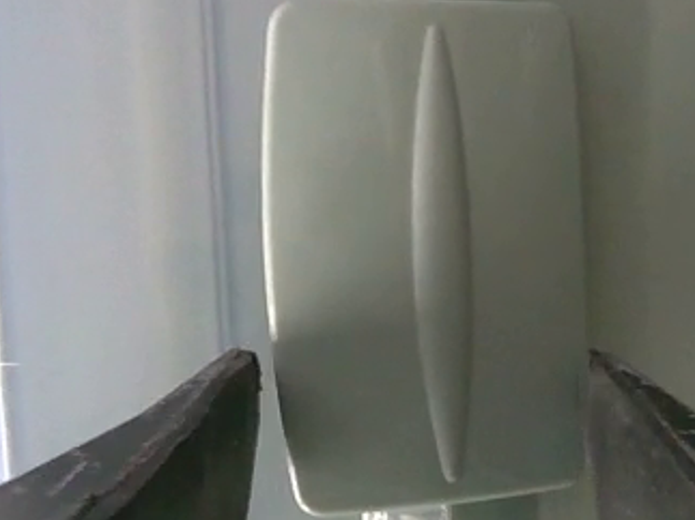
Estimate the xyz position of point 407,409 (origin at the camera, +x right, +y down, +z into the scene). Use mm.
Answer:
(10, 26, 144)

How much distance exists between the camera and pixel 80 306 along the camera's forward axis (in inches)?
7.14

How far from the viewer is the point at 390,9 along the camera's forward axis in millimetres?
142

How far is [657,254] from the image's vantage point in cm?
16.6

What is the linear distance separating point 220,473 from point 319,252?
4.0cm

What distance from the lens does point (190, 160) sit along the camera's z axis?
18.3 centimetres

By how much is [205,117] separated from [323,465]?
0.079 meters

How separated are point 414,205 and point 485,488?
51 millimetres

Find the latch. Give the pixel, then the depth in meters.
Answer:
(420, 280), 0.142 meters

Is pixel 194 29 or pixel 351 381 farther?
pixel 194 29

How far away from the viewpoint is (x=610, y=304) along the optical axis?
16.3 cm

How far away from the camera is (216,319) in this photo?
0.189 m

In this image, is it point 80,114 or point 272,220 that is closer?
point 272,220

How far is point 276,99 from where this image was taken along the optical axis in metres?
0.141

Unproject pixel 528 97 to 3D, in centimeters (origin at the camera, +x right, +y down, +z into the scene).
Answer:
(3.2, -2.8, 14.5)

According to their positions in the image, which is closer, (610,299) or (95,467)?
(95,467)

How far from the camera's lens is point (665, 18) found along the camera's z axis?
6.48 inches
